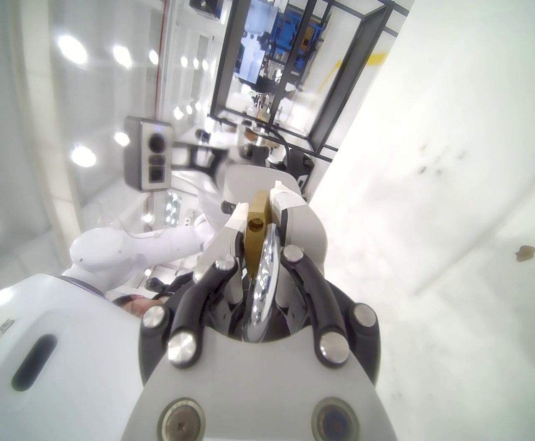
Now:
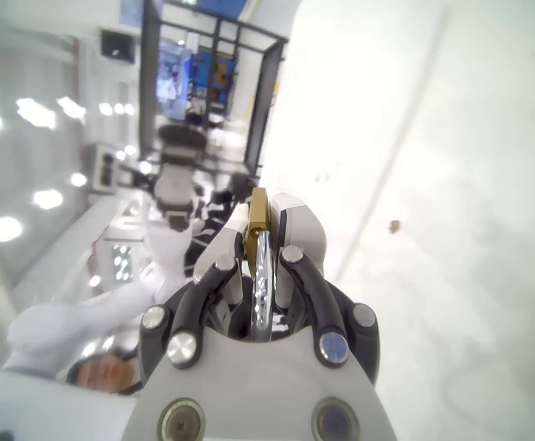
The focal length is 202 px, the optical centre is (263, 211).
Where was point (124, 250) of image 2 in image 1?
[175, 199]
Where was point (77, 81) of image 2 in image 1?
[163, 31]
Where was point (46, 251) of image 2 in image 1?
[114, 183]
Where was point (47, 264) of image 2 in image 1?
[112, 195]
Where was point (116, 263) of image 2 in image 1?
[167, 208]
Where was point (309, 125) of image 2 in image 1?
[423, 105]
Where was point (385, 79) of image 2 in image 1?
out of view
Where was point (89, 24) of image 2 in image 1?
out of view
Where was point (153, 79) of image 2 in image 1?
[238, 34]
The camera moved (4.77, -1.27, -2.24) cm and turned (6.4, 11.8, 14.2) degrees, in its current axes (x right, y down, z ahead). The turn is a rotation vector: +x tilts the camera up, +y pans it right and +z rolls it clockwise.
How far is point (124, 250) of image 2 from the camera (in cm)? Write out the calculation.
In image 1: (175, 199)
Lens distortion: small
Without the rotation = (175, 199) rotated by (-6.4, -11.8, -14.2) degrees = (122, 252)
Parallax in x = 122 - 124 = -2 px, too small to triangulate
Depth by eye ≈ 444.1 cm
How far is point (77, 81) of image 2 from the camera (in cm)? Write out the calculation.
In image 1: (163, 31)
Lens distortion: too large to triangulate
Depth by eye ≈ 351.3 cm
